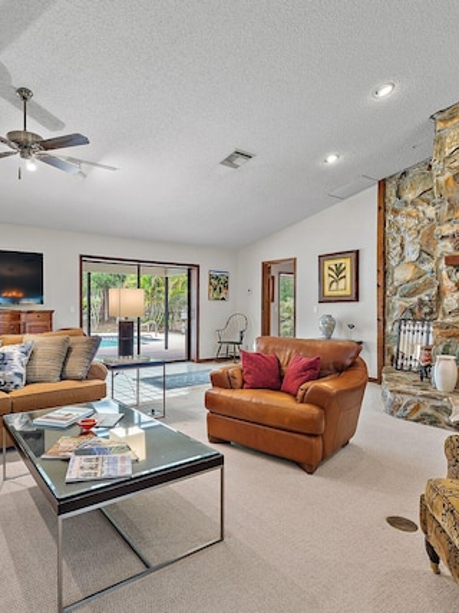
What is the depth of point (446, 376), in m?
3.926
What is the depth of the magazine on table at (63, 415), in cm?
248.9
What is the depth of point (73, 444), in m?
1.989
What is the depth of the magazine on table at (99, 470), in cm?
174.7
